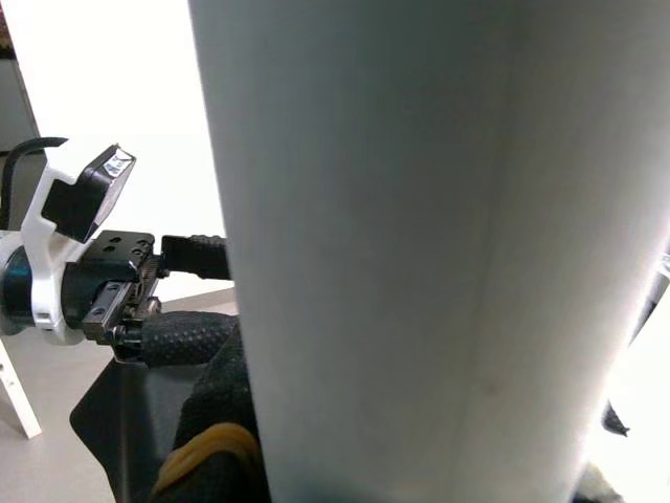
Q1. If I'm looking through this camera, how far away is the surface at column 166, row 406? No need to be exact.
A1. About 262 mm

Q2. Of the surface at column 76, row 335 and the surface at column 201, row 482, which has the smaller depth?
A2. The surface at column 201, row 482

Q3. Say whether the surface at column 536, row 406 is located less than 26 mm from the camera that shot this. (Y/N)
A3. N

